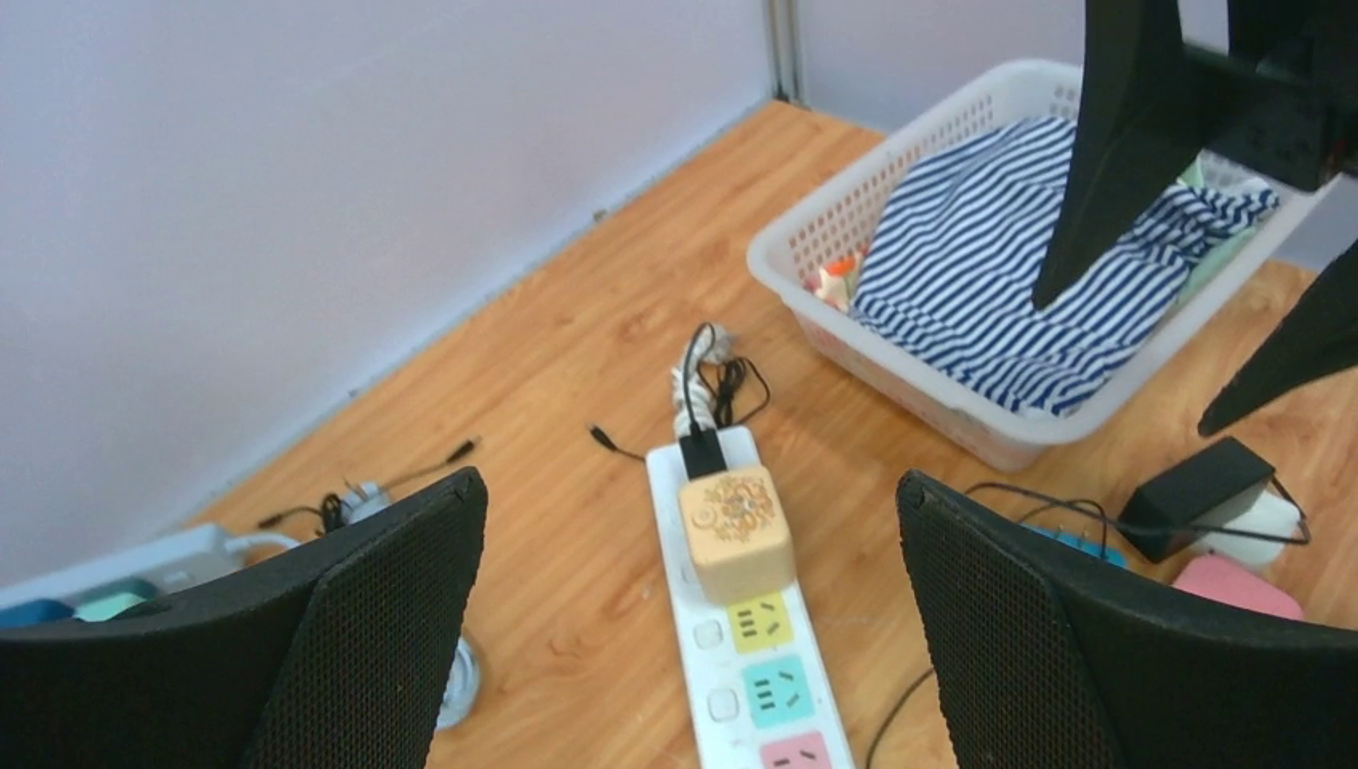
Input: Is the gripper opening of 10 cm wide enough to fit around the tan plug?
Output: Yes.
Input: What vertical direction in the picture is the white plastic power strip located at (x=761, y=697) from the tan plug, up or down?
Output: down
